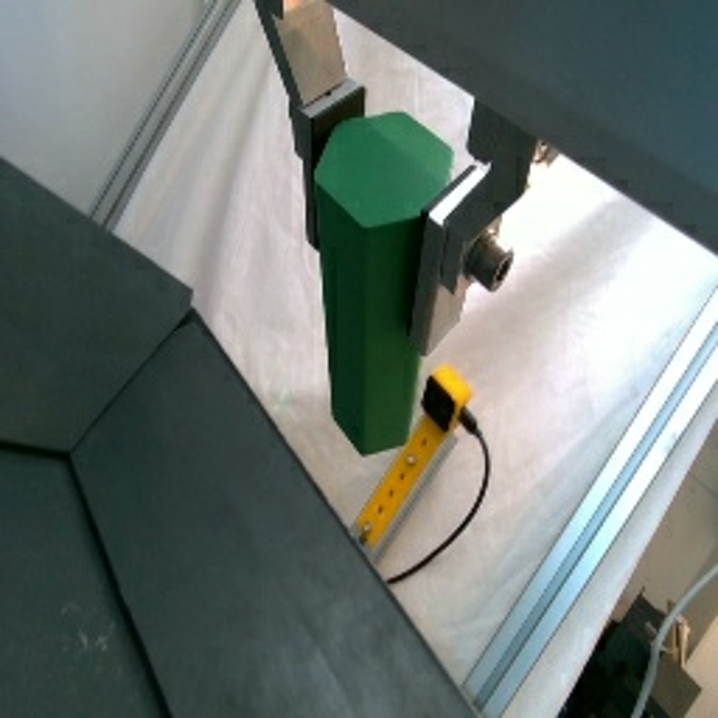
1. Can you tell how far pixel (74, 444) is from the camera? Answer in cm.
48.0
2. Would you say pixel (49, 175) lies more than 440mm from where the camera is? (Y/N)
Y.
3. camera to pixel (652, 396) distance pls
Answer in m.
0.460
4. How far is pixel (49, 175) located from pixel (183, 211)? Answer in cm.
26.8
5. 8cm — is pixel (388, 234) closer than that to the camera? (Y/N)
N.
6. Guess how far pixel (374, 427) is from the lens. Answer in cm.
17.5
